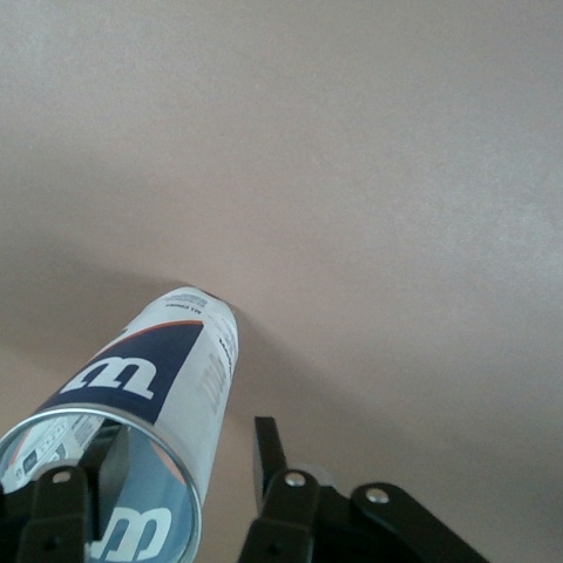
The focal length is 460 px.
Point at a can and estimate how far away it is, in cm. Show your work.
Pixel: (161, 380)
Endpoints: (84, 366), (204, 498)
Apparent span = sqrt((204 - 84)**2 + (498 - 366)**2) = 178 px
Real span ~ 7.2 cm
Depth = focal length * real span / apparent span = 460 * 7.2 / 178 = 18.6 cm
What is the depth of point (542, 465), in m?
0.34
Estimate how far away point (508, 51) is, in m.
0.29
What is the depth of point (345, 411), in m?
0.35
